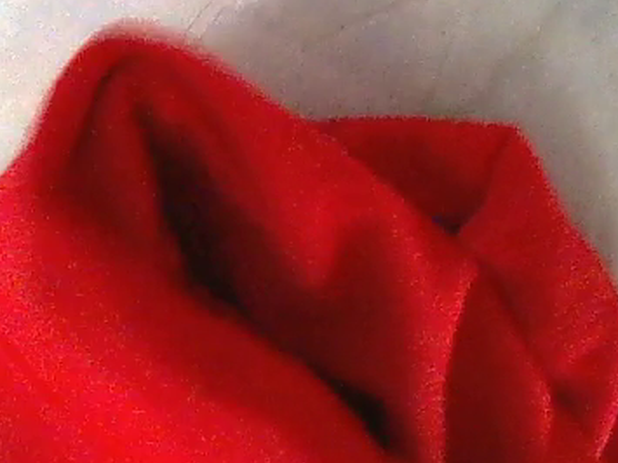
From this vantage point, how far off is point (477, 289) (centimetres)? roughly 11.4 cm
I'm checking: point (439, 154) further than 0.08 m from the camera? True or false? true
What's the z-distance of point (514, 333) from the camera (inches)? roughly 4.6 in
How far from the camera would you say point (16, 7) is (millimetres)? roughly 145 mm
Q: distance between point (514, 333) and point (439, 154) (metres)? roughly 0.033 m
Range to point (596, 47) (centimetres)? roughly 9.7 cm
